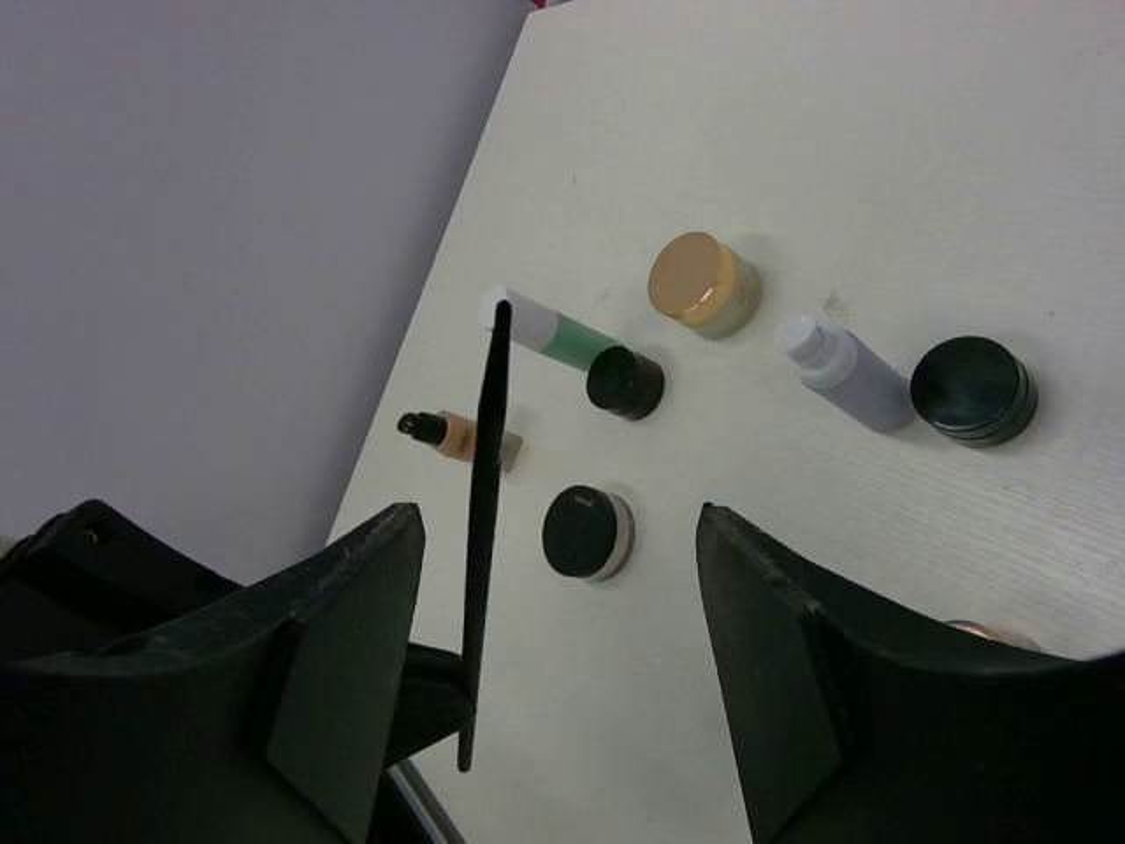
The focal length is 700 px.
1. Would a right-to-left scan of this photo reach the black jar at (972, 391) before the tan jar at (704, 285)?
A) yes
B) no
A
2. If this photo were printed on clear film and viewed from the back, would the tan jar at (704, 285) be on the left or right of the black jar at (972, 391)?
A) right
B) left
A
